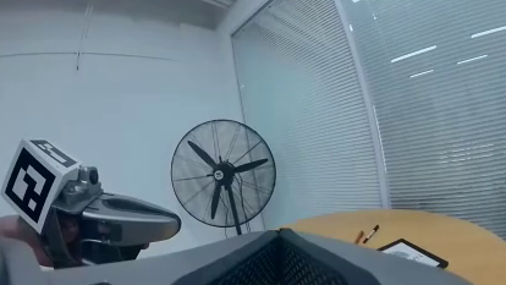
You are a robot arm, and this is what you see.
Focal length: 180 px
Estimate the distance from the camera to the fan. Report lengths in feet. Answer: 4 ft
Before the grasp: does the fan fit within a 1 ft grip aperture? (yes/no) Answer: No
